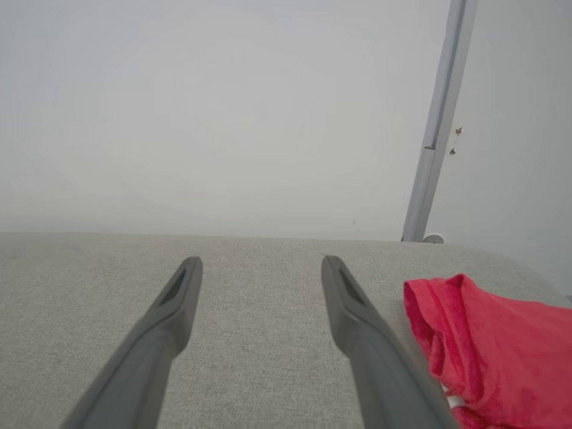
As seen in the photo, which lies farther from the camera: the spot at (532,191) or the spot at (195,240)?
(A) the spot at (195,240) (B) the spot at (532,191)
(B)
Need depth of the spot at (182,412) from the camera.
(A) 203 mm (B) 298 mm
(A)
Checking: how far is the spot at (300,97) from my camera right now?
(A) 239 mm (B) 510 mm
(B)
